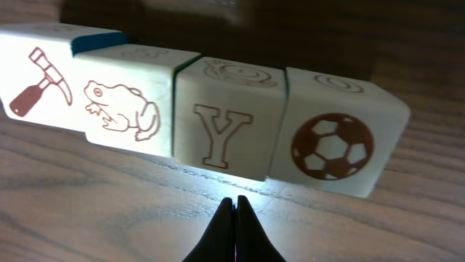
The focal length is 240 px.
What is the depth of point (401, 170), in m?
0.095
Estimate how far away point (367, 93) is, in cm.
6.5
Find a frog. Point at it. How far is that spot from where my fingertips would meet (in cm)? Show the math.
Where the fingertips would meet: pixel (229, 216), depth ≈ 9.5 cm
Frog: pixel (126, 111), depth ≈ 7.0 cm
Forward = object depth - fingertip depth = 7.0 - 9.5 = -2.5 cm
Right of the fingertips ≈ -3.1 cm
Down from the fingertips ≈ -4.0 cm
Straight-line distance = √(forward² + right² + down²) = √((-2.5)² + (-3.1)² + (-4.0)²) = 5.6 cm
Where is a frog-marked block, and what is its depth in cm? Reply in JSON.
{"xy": [126, 71], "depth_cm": 6.5}
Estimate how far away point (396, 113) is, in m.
0.057
